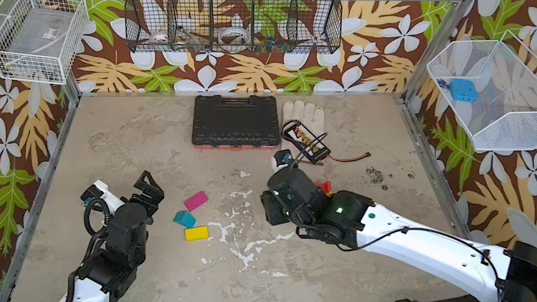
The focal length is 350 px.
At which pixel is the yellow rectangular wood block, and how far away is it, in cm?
(191, 234), 90.7 cm
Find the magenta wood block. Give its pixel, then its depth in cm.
(200, 199), 97.0 cm
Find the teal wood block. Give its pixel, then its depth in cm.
(184, 218), 91.4 cm
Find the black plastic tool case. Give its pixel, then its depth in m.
(251, 122), 1.098 m
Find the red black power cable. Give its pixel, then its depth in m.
(367, 153), 1.070 m
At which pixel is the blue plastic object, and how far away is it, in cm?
(465, 91), 87.3 cm
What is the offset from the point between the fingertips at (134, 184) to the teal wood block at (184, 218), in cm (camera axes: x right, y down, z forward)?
10.9, 10.3, 8.8
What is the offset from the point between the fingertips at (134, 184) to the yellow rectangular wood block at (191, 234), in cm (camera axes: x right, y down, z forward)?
12.7, 14.2, 8.1
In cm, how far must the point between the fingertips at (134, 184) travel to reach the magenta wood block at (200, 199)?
21.4
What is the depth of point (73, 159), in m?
1.08
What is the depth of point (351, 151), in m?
1.09
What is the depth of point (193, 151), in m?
1.07
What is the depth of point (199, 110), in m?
1.13
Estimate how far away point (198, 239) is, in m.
0.91
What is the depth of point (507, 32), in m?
0.82
